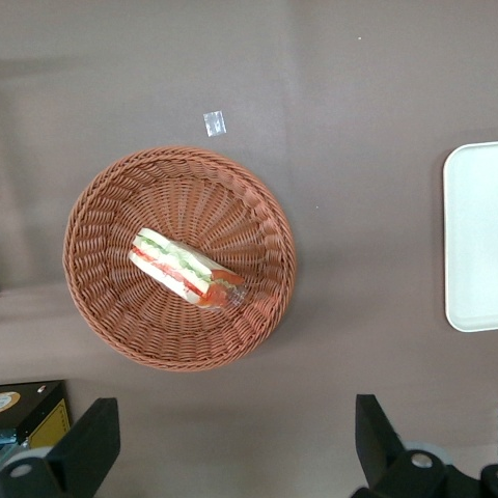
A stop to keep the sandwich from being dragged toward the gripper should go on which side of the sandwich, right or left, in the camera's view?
Right
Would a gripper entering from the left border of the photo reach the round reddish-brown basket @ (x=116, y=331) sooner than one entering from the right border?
Yes
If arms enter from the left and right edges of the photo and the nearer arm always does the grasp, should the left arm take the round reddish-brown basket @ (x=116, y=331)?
Yes
